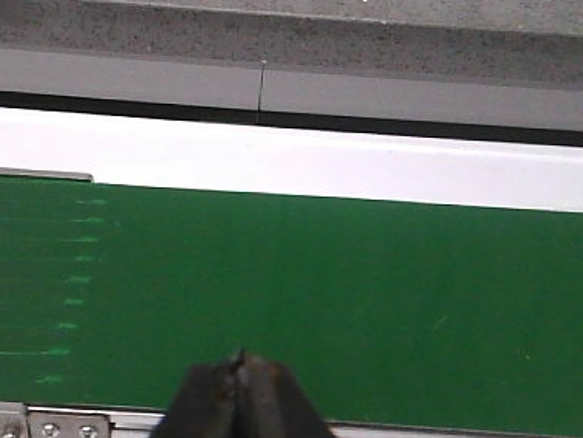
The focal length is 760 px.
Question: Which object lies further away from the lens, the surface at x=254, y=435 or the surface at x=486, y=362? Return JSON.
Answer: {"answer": "surface at x=486, y=362"}

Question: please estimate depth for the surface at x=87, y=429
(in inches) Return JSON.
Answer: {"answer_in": 12.2}

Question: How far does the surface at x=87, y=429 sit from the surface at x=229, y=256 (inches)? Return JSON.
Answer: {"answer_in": 4.5}

